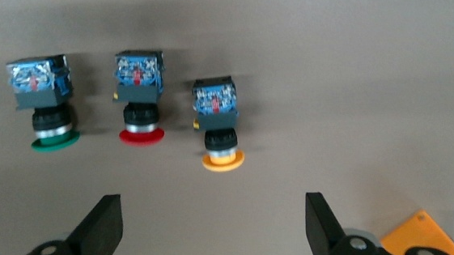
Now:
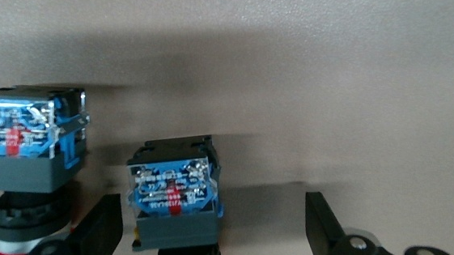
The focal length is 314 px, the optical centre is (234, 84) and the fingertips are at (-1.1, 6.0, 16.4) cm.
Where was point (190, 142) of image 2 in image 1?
[221, 79]
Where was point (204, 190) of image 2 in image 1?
[230, 101]
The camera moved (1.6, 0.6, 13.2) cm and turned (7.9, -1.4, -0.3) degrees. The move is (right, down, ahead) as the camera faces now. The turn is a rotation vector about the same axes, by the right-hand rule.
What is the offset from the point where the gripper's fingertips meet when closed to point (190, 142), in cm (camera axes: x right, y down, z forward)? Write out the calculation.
Match in image 1: (221, 79)
Lens distortion: small
Without the rotation = (221, 79) rotated by (-7.9, 1.4, 0.3) degrees = (229, 122)
Disparity in x = 229 - 190 = 39 px
Pixels from centre = 229 - 234 = -5 px
Depth = (focal length * move right - pixels from centre * move ahead) / disparity = (314 * 1.6 - (-5) * 13.2) / 39 = (502.4 - (-66)) / 39 = 568.4 / 39 = 14.6 cm
Right of the camera = (x - centre x) * depth / focal length = (190 - 234) * 14.6 / 314 = -2.0 cm
Down from the camera = (y - centre y) * depth / focal length = (142 - 84) * 14.6 / 314 = 2.7 cm
From the fingertips = (right, down, depth) - fingertips = (-2.0, 2.7, 14.6) - (-1.1, 6.0, 16.4) = (-0.9, -3.3, -1.8) cm
Between the fingers? no
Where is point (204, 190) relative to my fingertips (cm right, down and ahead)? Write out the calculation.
Match in image 1: (230, 101)
Lens distortion: small
Without the rotation = (230, 101) rotated by (-7.9, 1.4, 0.3) degrees = (237, 145)
Disparity in y = 145 - 190 = -45 px
Pixels from centre = 145 - 84 = 61 px
Depth = (focal length * move down - pixels from centre * move ahead) / disparity = (314 * 0.6 - 61 * 13.2) / (-45) = (188.4 - 805.2) / (-45) = -616.8 / (-45) = 13.7 cm
Right of the camera = (x - centre x) * depth / focal length = (204 - 234) * 13.7 / 314 = -1.3 cm
Down from the camera = (y - centre y) * depth / focal length = (190 - 84) * 13.7 / 314 = 4.6 cm
From the fingertips = (right, down, depth) - fingertips = (-1.3, 4.6, 13.7) - (-1.1, 6.0, 16.4) = (-0.2, -1.4, -2.7) cm
Between the fingers? maybe
